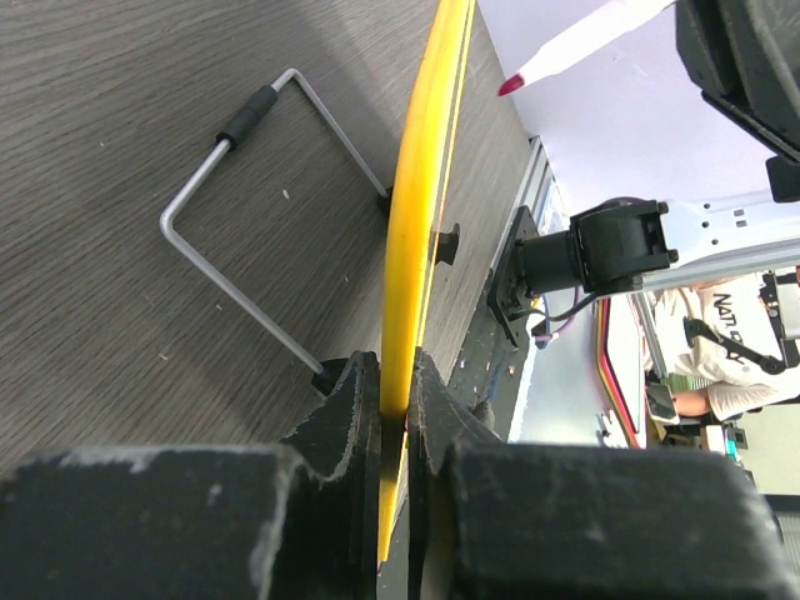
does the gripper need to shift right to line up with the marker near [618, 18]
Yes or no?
Yes

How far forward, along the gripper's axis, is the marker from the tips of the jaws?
About 5.3 cm.

